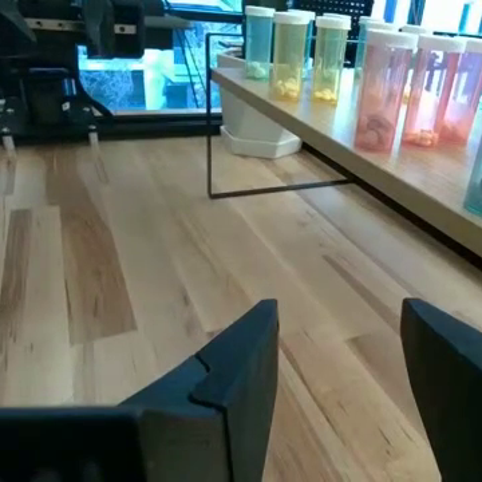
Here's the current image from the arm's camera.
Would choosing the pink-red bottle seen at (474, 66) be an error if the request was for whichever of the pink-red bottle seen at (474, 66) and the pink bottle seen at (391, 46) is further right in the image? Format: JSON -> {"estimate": "no"}
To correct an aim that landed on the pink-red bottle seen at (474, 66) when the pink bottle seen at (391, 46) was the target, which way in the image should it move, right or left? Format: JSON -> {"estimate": "left"}
